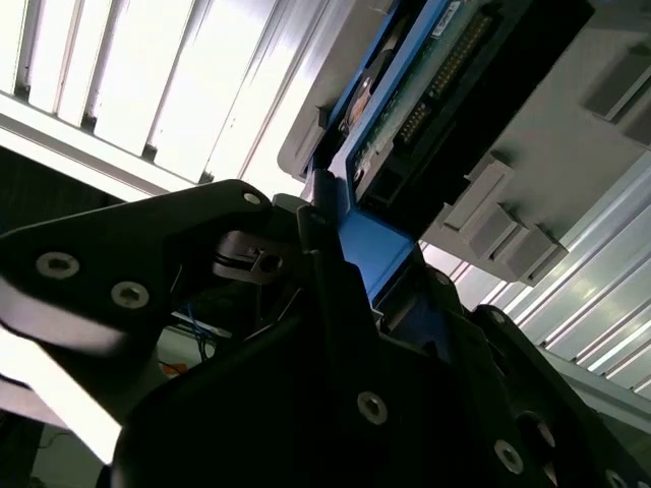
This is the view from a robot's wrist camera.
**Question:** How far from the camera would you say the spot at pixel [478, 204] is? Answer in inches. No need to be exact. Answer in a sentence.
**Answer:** The camera is separated from the spot at pixel [478, 204] by 11 inches.

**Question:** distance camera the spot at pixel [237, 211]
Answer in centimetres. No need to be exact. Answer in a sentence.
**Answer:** From the viewpoint of this photo, the spot at pixel [237, 211] is 10 centimetres away.

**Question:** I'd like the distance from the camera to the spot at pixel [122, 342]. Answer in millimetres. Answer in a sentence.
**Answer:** From the viewpoint of this photo, the spot at pixel [122, 342] is 64 millimetres away.

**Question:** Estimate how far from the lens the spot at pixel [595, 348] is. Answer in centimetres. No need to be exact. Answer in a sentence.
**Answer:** From the lens, the spot at pixel [595, 348] is about 36 centimetres away.

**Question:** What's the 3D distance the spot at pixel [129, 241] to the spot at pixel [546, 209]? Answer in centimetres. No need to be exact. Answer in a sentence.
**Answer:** In the real scene, the spot at pixel [129, 241] and the spot at pixel [546, 209] are separated by 28 centimetres, point to point.

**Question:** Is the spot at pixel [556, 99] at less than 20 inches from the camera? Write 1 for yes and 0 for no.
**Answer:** 1

